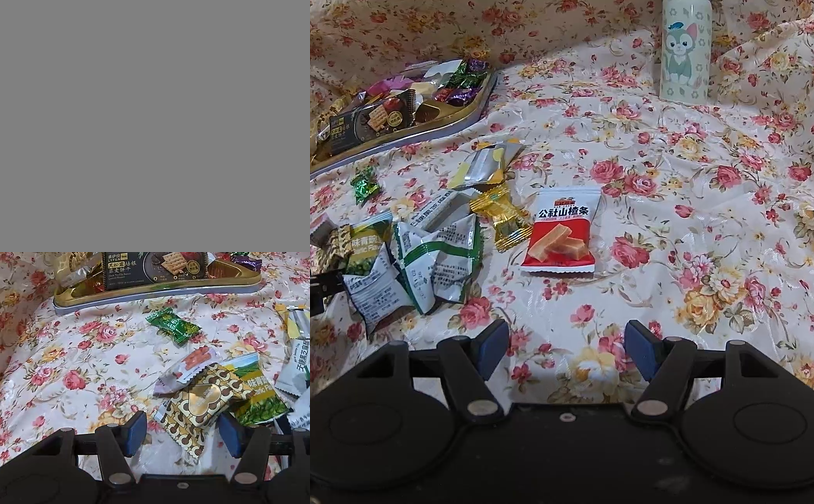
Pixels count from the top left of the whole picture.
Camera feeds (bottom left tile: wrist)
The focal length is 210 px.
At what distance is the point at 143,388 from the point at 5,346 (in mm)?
242

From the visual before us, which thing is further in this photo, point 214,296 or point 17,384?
point 214,296

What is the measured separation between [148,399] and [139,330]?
0.301ft

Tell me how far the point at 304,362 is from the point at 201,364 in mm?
99

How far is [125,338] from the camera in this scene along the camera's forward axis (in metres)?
0.239

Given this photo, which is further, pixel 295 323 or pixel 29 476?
pixel 295 323

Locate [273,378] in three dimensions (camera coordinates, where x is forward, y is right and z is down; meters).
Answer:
(0.181, 0.112, 0.001)

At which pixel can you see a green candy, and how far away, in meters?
(173,324), 0.223 meters

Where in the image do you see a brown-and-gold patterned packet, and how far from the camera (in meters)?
(199, 405), 0.151 meters

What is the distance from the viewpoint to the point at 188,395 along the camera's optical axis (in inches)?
6.20

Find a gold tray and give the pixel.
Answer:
[153, 290]

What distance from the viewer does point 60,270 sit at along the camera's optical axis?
0.270 metres

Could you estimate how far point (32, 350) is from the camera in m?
0.250

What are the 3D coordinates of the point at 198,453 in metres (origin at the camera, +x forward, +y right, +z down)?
(0.154, 0.032, 0.058)

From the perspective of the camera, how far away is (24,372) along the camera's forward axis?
226mm

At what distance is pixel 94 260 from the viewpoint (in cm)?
26.6

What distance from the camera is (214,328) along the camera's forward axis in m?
0.230

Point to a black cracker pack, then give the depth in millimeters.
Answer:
(154, 265), 242 millimeters

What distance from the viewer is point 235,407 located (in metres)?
0.147

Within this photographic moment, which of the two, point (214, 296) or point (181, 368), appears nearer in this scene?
point (181, 368)

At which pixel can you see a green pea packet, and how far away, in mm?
(260, 397), 143 mm

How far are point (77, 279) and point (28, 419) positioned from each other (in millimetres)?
188
